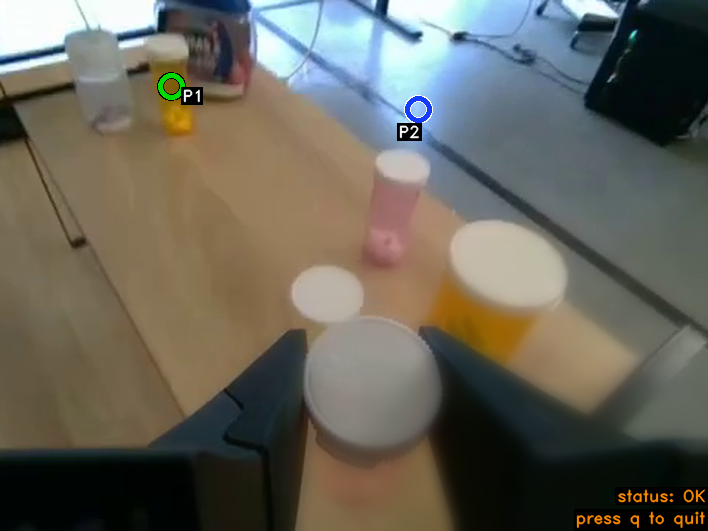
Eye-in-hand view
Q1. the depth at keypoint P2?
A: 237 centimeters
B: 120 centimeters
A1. A

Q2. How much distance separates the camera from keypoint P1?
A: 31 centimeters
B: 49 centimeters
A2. A

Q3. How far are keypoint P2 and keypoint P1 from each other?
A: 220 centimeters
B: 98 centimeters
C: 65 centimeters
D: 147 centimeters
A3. A

